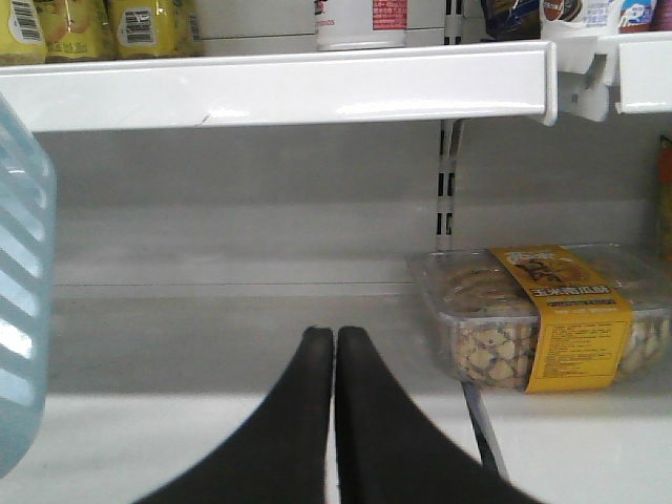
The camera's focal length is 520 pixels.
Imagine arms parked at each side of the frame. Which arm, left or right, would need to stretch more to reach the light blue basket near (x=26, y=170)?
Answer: Right.
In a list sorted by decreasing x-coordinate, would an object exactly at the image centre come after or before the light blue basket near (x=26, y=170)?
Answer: Before.
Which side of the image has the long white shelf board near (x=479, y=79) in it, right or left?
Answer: Right.
